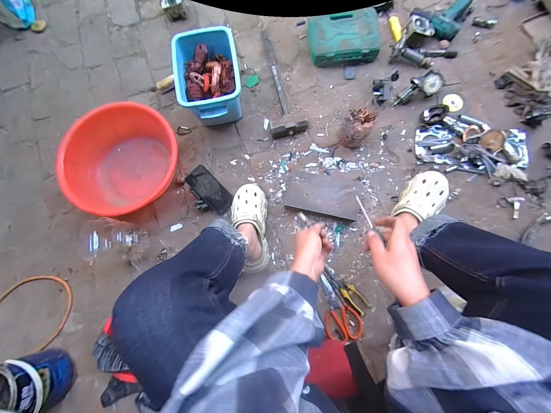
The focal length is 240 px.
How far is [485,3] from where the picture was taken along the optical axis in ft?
2.656

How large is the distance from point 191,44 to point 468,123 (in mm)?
909

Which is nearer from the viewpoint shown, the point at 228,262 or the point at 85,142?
the point at 228,262

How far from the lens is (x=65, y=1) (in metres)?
0.941

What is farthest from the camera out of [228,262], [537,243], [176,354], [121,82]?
[121,82]

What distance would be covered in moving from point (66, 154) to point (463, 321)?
39.31 inches

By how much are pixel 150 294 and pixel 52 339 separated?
0.775 m

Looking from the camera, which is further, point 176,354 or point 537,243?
point 537,243

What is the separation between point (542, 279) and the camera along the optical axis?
275 millimetres

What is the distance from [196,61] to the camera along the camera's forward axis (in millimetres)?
743

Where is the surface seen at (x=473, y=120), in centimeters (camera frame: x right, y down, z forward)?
(62.1, -27.0, 74.4)

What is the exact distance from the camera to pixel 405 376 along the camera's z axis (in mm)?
275

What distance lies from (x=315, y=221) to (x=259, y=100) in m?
0.475

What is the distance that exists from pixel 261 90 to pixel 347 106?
1.020 ft

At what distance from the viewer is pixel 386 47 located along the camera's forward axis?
2.726 ft

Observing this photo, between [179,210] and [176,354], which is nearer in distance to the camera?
[176,354]

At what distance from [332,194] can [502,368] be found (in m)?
0.524

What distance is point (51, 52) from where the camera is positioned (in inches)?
35.60

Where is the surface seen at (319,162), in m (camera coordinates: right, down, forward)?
(0.147, -0.149, 0.797)

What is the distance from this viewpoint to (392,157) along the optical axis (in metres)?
0.776

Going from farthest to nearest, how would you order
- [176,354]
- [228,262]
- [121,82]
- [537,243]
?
[121,82], [537,243], [228,262], [176,354]

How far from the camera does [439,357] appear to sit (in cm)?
26.5

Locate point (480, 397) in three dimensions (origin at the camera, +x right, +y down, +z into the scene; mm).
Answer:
(222, 206, 257)
